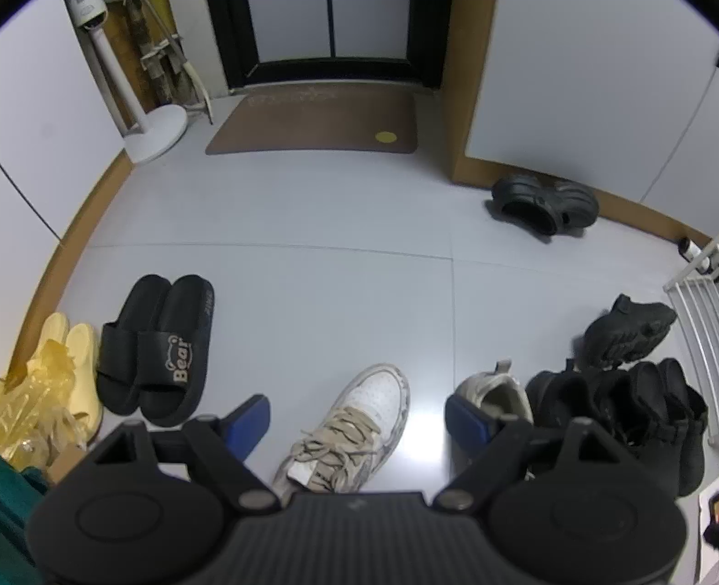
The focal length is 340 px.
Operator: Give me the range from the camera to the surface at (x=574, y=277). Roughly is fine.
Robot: 60 cm.
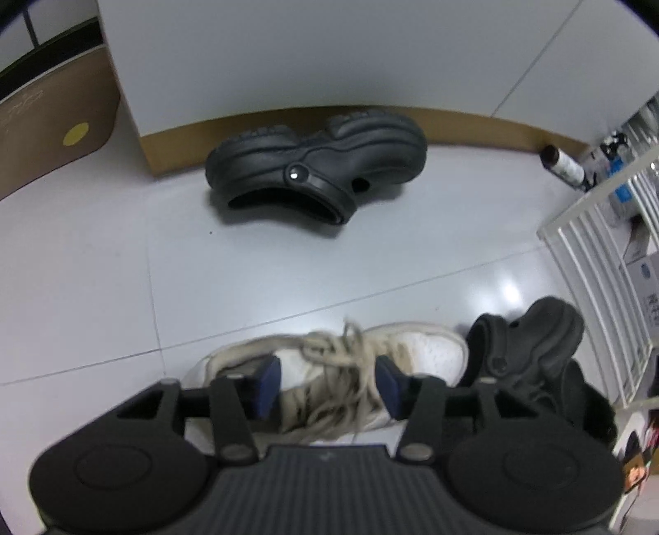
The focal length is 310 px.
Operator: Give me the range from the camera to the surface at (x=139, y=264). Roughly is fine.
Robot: 30 cm.
